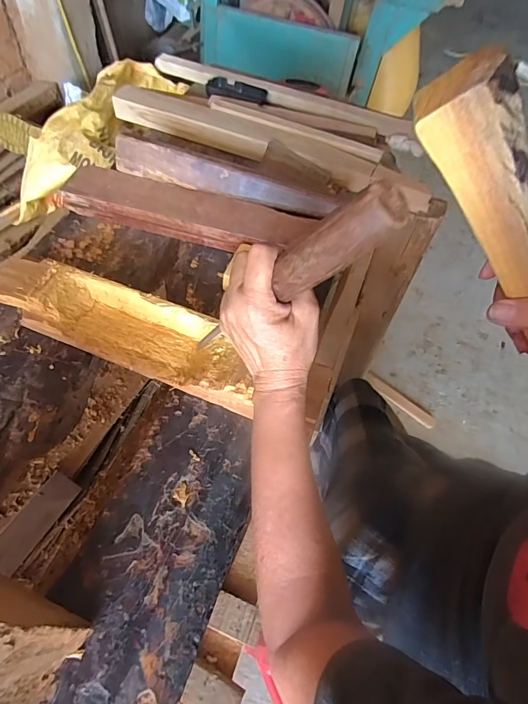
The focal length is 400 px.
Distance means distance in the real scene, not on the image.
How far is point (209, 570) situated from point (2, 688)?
167 mm

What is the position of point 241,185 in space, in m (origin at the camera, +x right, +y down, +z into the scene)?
(-0.036, -0.228, 0.576)

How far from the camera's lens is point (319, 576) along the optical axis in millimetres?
281

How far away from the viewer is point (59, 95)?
1488 mm

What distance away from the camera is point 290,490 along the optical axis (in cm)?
30.5

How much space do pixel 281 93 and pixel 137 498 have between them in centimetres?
75.8

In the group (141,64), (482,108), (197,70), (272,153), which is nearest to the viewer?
(482,108)

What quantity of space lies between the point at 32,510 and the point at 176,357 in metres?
0.533

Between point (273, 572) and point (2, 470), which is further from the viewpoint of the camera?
point (2, 470)

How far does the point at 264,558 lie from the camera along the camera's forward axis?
0.954 ft

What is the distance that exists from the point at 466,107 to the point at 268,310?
16.0 cm

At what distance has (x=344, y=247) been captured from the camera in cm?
25.2

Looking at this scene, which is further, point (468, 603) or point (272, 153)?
point (272, 153)

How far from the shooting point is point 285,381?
0.329 m

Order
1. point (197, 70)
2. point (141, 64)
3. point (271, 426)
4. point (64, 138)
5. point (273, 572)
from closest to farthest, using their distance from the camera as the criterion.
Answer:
point (273, 572)
point (271, 426)
point (197, 70)
point (64, 138)
point (141, 64)

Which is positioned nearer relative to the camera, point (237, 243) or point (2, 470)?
point (2, 470)

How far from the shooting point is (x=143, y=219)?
56.4 centimetres

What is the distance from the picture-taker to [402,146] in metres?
0.745

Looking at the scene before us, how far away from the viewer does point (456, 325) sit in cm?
148.4

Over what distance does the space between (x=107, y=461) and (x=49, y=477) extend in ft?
0.459

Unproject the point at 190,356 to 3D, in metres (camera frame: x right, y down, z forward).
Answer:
(-0.088, 0.007, 0.460)

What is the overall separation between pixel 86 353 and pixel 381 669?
15.98 inches

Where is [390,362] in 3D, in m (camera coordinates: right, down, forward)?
(0.411, 0.043, 1.374)
